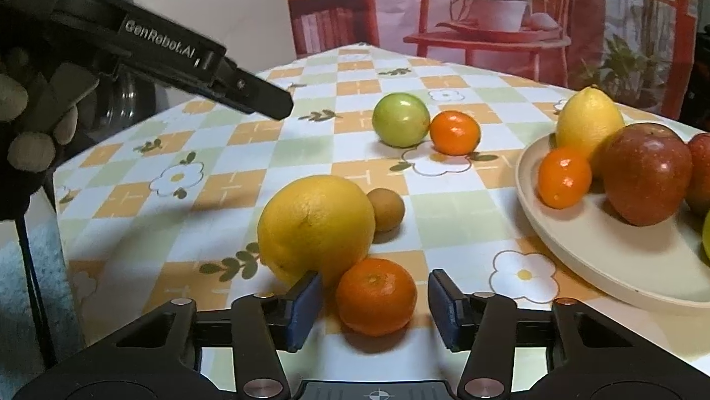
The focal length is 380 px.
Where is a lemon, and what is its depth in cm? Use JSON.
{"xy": [317, 225], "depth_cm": 16.0}
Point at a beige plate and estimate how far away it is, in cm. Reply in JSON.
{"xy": [653, 268], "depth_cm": 16.7}
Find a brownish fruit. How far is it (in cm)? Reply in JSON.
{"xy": [645, 163], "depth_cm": 16.9}
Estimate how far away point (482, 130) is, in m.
0.336
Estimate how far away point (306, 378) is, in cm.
14.7
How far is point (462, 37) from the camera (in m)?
0.874
